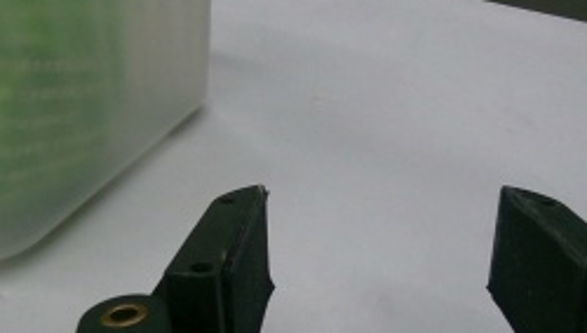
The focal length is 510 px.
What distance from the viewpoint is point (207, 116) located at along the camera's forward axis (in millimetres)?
235

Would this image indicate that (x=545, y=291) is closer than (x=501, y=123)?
Yes

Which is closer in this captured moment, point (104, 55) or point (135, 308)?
point (135, 308)

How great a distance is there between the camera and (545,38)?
33.3 centimetres

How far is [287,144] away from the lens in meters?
0.220

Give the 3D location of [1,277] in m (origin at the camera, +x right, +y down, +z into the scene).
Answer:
(-0.087, 0.034, 0.157)

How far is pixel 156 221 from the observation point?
179mm

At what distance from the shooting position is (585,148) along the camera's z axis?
22.9cm

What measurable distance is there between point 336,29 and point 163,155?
6.28 inches

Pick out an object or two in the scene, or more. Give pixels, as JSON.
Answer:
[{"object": "clear plastic tub", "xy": [41, 104]}]

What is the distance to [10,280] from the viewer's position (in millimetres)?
157

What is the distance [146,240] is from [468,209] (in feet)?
0.384

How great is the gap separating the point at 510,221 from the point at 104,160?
0.136 metres

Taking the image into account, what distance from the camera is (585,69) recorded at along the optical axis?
298mm

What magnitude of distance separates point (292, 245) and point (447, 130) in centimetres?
10.5

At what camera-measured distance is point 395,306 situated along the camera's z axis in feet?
0.501

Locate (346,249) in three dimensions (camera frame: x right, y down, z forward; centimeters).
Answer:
(1.8, 2.8, 17.1)
